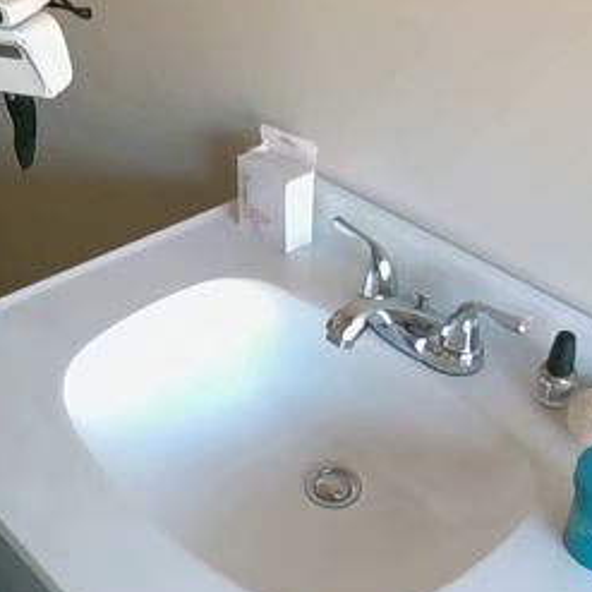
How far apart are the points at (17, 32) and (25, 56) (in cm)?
2.9
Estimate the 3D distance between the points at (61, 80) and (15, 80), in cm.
4.6
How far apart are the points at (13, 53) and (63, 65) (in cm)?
4.8
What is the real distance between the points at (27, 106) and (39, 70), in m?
0.081
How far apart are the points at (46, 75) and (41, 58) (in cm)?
1.7
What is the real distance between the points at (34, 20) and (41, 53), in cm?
3.3
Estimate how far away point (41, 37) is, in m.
0.886
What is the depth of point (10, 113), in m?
0.961
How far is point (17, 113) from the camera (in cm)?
95.6
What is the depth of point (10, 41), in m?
0.891
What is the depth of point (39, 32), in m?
0.884
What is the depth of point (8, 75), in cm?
91.9
